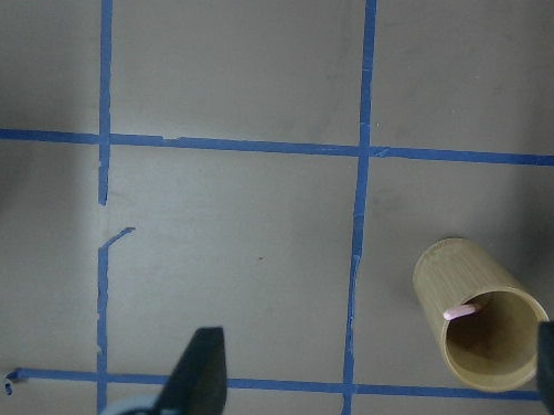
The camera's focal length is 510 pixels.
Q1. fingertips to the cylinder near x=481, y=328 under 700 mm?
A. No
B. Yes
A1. B

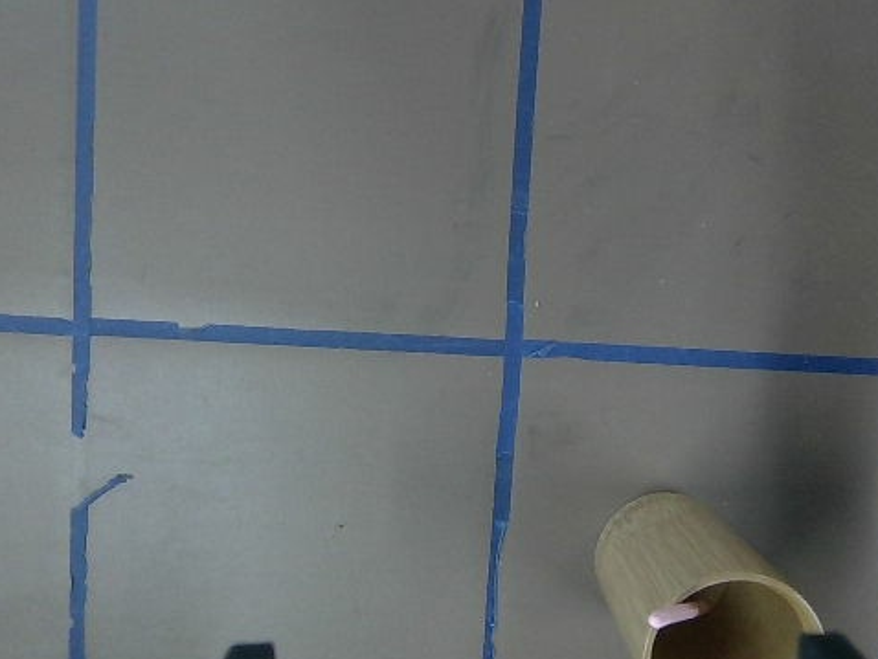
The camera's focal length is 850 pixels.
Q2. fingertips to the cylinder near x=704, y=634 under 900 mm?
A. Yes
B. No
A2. A

